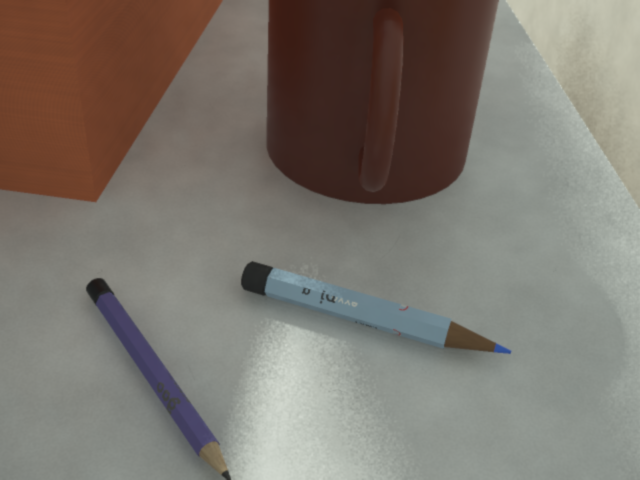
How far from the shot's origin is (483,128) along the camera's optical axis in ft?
1.219

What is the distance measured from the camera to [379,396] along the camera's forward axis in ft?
0.792

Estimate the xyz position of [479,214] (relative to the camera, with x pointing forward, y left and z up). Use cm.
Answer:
(31.8, -6.4, 1.0)

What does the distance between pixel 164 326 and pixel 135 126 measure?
119 millimetres

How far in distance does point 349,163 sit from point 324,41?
1.97 inches

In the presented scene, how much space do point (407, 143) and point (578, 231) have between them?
0.254 feet

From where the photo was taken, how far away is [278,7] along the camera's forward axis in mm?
293

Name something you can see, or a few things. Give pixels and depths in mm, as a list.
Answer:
- mug (337,93): 291 mm

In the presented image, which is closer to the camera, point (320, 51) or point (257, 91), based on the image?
point (320, 51)

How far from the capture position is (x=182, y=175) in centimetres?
32.7

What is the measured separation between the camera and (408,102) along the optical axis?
11.46 inches

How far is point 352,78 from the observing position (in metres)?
0.286

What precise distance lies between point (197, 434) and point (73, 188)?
0.131 metres

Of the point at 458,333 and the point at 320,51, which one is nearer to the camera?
the point at 458,333

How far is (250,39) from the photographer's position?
1.418 feet

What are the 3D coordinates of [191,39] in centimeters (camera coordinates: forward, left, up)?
(41.5, 6.8, 10.6)

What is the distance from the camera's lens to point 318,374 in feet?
0.810

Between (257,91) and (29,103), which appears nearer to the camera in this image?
(29,103)
